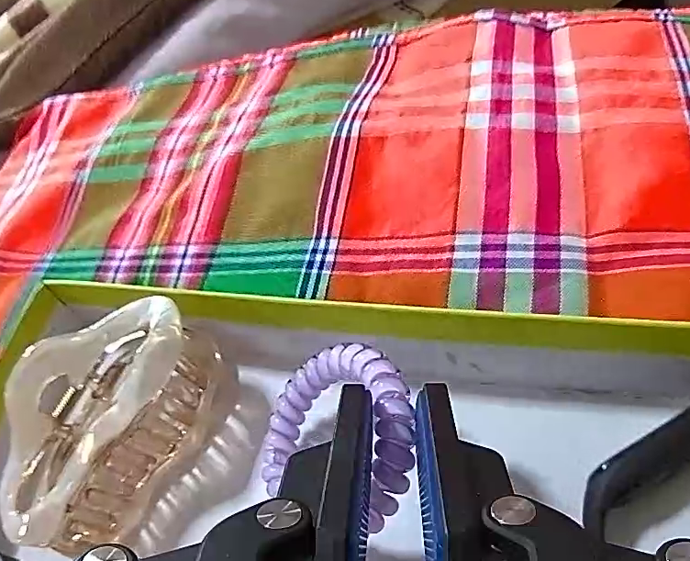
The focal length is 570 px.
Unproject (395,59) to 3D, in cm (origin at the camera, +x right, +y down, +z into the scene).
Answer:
(2.2, -9.9, 23.9)

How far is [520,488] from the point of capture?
0.130 metres

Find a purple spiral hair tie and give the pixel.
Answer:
(383,454)

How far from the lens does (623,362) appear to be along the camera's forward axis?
122 millimetres

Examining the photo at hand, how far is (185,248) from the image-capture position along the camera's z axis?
0.729 feet

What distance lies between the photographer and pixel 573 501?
12.3 centimetres

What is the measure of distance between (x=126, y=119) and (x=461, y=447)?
10.76 inches

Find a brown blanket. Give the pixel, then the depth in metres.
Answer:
[72, 13], 0.438 metres

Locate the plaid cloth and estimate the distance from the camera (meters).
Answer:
(576, 178), 0.175 meters

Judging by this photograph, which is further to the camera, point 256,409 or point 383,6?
point 383,6

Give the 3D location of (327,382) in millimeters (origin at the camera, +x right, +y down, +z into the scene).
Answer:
(-5, 25, 140)

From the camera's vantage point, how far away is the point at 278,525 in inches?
3.09

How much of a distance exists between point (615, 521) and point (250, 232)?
15.9 centimetres

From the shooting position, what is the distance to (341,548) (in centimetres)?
7.6

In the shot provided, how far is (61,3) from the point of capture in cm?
65.3

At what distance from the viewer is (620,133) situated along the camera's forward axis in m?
0.175

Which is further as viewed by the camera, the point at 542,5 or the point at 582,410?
the point at 542,5

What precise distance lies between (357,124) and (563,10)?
53.0 cm

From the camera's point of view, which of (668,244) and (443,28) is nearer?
(668,244)

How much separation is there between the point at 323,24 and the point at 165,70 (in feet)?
0.475
